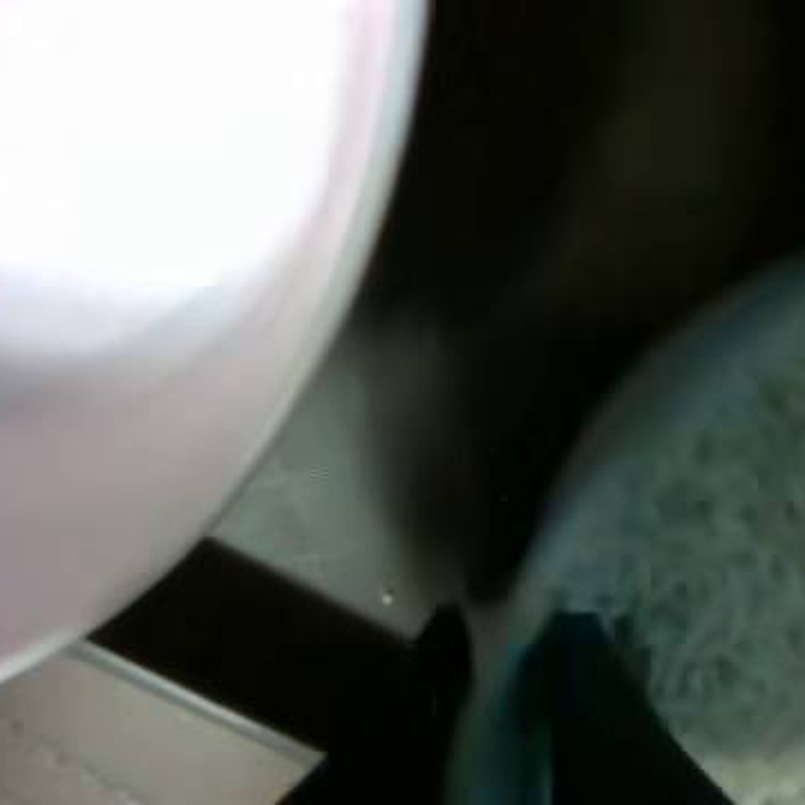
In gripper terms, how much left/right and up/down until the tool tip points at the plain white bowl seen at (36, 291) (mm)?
left: 56 mm; up: 47 mm
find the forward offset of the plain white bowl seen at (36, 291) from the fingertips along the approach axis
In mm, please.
13 mm
